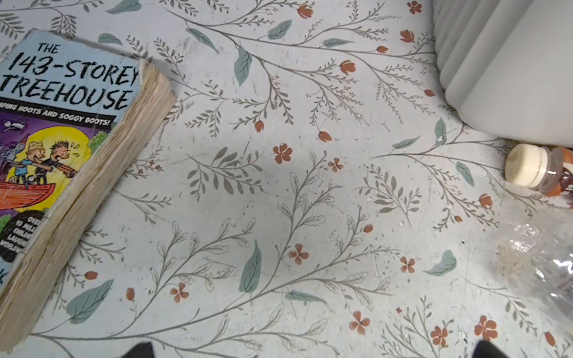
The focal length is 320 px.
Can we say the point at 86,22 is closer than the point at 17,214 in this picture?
No

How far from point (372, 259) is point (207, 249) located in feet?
0.41

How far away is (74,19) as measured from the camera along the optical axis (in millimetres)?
315

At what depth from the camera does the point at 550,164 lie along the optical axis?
231mm

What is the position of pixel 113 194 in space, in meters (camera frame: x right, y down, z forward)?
(-0.131, 0.011, 0.256)

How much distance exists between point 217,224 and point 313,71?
0.516 feet

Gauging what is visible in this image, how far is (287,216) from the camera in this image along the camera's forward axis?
0.25 meters

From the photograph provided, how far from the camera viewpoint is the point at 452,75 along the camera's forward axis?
254 mm

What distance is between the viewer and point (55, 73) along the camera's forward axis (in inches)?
10.44

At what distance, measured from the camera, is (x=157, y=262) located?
23.9 cm

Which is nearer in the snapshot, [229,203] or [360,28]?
[229,203]

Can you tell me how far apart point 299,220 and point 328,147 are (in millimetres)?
65

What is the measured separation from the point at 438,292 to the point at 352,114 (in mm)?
153

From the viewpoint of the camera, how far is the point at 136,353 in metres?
0.09

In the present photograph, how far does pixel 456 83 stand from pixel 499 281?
5.88 inches

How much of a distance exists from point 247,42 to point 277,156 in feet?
0.38

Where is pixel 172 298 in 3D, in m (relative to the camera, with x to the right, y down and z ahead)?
(-0.079, 0.078, 0.231)

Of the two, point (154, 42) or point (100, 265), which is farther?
point (154, 42)

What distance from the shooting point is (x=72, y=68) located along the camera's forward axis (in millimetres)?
265

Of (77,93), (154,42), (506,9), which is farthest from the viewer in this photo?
(154,42)

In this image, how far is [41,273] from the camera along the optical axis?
21.1 cm

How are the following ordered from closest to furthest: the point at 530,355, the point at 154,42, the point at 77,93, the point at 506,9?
the point at 506,9 → the point at 530,355 → the point at 77,93 → the point at 154,42

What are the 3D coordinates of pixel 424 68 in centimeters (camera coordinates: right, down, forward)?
(13.6, -10.1, 30.2)
